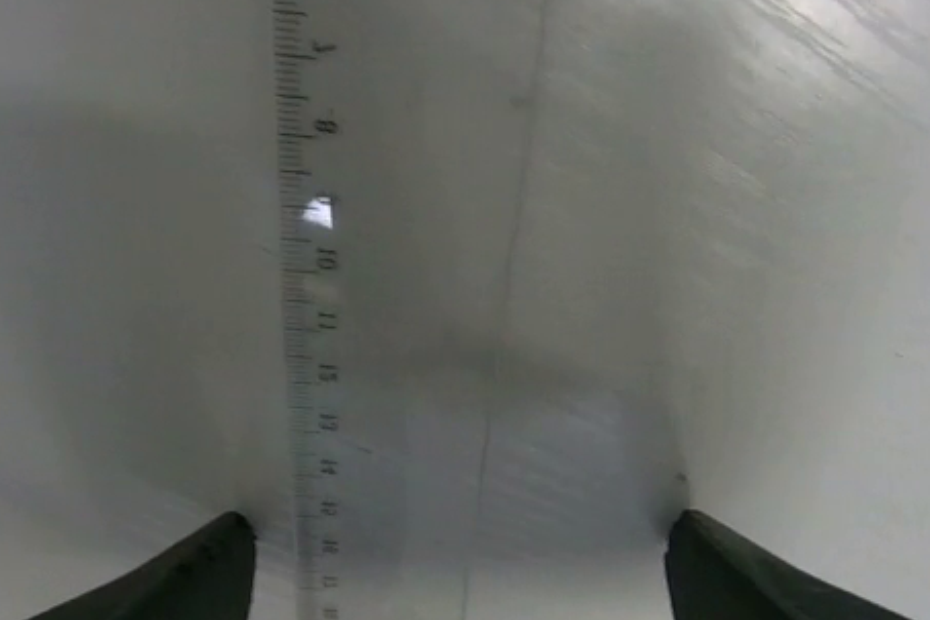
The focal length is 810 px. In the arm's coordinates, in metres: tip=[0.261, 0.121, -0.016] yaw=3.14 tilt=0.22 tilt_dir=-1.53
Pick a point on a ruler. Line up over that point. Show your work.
Ruler: pixel (384, 516)
Spot straight below the gripper: (458, 526)
Offset right in the picture ~ -0.013 m
Offset up in the picture ~ 0.003 m
Picture right, in the arm's axes = (cos(yaw), sin(yaw)) = (cos(3.14), sin(3.14)) = (-1.000, 0.002)
Picture up, in the arm's axes = (-sin(yaw), cos(yaw)) = (-0.002, -1.000)
Move = offset right * picture right + offset up * picture up = -0.013 * (-1.000, 0.002) + 0.003 * (-0.002, -1.000) = (0.013, -0.003) m
Target = tip + move = (0.261, 0.121) + (0.013, -0.003) = (0.274, 0.118) m
Length of the move = sqrt(0.013**2 + (-0.003)**2) = 0.013 m
Lined up already (within 0.02 m)? 0.013 < 0.02, so yes
